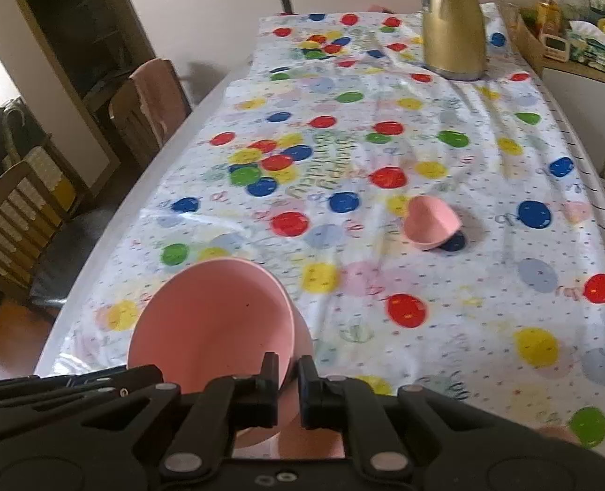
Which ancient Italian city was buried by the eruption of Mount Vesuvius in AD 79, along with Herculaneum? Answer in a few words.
Pompeii
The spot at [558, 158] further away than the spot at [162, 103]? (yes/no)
no
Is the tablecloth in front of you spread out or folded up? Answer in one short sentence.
It is spread out over the table.
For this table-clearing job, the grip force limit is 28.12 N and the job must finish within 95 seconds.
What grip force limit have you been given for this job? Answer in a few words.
28.12 N
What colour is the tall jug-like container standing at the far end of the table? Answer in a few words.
Gold
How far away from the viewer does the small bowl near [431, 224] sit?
39.3 cm from the camera.
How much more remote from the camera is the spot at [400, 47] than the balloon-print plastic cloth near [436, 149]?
Around 24.4 cm deeper.
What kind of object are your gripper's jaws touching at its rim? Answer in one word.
Bowl
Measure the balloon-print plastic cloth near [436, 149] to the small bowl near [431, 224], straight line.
They're about 15.3 cm apart.
